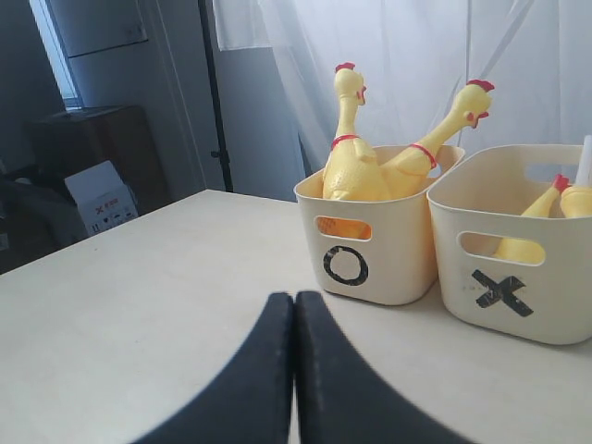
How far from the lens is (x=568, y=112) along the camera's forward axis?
0.702 metres

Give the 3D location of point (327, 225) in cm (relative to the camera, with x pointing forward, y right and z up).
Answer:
(58.0, 4.3, -2.9)

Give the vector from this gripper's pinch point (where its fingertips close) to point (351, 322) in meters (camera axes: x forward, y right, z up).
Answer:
(0.425, 0.068, -0.111)

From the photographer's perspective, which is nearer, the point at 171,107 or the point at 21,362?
the point at 21,362

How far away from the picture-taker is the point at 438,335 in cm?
49.9

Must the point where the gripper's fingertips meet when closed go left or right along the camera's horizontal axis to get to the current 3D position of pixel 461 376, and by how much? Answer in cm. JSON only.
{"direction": "right", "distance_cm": 16.0}

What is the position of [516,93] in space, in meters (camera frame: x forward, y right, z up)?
(0.742, 0.359, 0.175)

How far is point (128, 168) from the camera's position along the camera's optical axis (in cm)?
212.2

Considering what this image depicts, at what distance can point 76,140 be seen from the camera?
79.32 inches

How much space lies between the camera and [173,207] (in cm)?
107.8

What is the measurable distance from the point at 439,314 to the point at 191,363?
29.2cm

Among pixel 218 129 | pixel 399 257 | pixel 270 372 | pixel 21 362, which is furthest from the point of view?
pixel 218 129

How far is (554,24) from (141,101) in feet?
6.075

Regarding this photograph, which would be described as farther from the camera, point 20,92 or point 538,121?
point 20,92

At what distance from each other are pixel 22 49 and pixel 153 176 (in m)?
0.839

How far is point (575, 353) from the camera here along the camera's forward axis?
44.2 cm

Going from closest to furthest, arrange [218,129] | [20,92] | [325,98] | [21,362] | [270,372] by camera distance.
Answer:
1. [270,372]
2. [21,362]
3. [325,98]
4. [218,129]
5. [20,92]

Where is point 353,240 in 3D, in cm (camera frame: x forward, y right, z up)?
(54.9, 7.2, -4.5)

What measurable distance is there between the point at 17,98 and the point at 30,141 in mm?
207

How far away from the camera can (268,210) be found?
3.112 ft

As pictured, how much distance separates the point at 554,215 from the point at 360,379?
0.540m

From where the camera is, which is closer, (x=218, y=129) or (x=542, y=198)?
(x=542, y=198)

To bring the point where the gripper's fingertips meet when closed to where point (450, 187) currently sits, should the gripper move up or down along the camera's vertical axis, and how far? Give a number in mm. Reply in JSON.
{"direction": "up", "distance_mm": 50}

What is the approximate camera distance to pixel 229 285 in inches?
26.71

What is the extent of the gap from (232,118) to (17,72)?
1.281 meters

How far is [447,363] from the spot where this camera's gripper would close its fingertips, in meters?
0.393

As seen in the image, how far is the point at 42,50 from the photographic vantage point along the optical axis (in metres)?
2.227
